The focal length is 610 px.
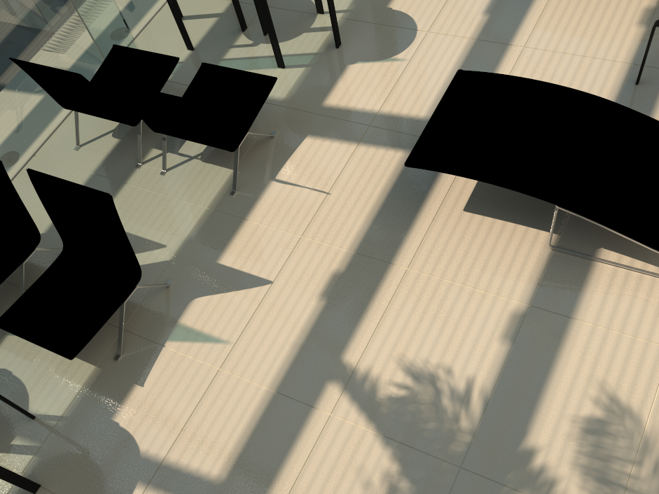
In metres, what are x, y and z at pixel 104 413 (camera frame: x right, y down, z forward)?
(-1.45, 1.06, 3.83)

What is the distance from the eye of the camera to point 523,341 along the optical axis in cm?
361

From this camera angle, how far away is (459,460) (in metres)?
3.23

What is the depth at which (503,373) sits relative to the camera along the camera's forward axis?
3.50 m

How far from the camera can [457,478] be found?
3.17 meters

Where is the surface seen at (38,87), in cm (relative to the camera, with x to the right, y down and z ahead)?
(-241, -129, 546)

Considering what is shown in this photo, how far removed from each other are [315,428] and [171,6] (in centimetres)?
397

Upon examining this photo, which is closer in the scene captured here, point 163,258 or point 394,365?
point 394,365

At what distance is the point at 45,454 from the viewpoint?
3.72 m

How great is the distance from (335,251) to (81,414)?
6.56ft

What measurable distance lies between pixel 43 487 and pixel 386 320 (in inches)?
93.3

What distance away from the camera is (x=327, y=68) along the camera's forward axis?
549cm

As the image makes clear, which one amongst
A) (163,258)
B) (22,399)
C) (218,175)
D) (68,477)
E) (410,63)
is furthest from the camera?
(410,63)

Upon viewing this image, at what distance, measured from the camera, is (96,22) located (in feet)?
18.5

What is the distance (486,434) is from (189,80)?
4.07 metres

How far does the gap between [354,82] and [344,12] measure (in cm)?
94

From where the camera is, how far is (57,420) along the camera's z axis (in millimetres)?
3860

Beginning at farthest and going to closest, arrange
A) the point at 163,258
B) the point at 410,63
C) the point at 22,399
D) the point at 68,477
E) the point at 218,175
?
the point at 410,63, the point at 218,175, the point at 163,258, the point at 22,399, the point at 68,477

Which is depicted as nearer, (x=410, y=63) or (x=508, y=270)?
(x=508, y=270)

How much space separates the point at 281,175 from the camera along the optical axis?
190 inches

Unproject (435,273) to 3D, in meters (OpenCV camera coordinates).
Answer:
(0.70, 0.17, 4.03)

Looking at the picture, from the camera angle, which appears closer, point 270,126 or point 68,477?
point 68,477

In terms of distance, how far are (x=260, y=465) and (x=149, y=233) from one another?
2.11 metres
